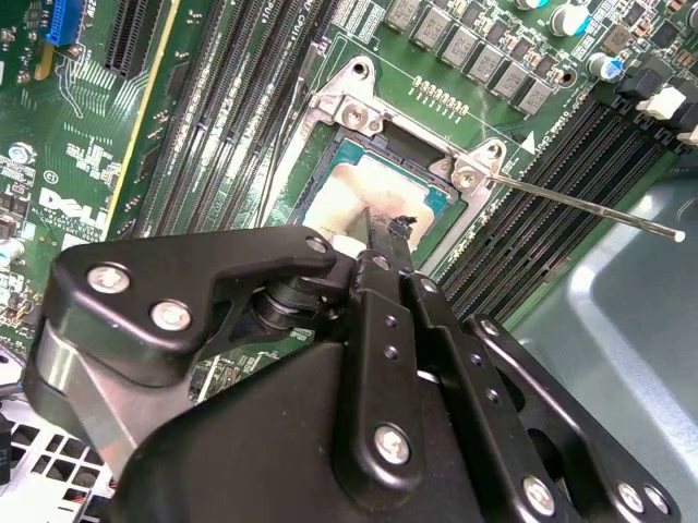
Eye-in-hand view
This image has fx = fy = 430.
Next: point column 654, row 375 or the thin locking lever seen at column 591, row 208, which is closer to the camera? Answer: thin locking lever seen at column 591, row 208
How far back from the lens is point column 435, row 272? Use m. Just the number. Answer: 0.182
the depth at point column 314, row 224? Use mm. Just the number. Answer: 163
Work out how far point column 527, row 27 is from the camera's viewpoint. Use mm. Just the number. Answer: 135
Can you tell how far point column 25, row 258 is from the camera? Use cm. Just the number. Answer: 17.7
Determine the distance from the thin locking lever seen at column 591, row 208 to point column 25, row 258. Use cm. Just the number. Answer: 20.9
